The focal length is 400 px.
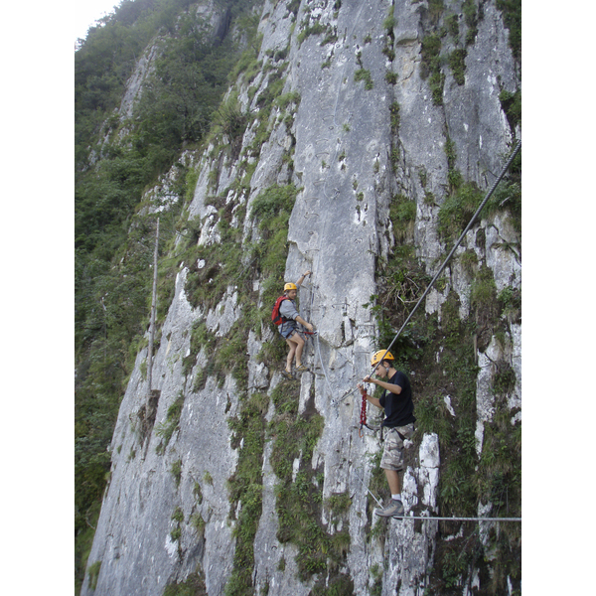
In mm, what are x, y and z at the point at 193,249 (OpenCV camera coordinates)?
(-3597, -1654, 13797)

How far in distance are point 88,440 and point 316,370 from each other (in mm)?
11159

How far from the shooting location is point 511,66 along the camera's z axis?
8602 mm

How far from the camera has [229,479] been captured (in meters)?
8.63

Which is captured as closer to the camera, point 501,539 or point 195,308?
point 501,539

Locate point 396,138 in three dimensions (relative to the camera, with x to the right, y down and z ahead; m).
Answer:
(2.30, -3.72, 9.37)

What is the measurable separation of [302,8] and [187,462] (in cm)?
1495

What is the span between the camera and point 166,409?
11211 millimetres

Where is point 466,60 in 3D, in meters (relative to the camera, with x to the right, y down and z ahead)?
(3.87, -5.47, 9.24)

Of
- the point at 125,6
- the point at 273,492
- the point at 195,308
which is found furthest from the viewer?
the point at 125,6

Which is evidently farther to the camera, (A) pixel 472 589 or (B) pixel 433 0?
(B) pixel 433 0

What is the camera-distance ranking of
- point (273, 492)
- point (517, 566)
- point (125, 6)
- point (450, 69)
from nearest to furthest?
point (517, 566) < point (273, 492) < point (450, 69) < point (125, 6)

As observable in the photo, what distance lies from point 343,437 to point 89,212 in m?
23.6

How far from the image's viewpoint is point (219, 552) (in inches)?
318

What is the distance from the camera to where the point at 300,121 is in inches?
465

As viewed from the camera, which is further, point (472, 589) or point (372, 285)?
point (372, 285)

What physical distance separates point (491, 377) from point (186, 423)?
7370 mm

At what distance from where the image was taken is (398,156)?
916 cm

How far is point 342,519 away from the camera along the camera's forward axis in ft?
22.0

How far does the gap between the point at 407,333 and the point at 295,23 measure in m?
13.2

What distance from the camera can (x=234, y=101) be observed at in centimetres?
1595

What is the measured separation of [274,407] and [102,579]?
23.7 ft

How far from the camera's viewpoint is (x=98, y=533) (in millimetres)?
12336
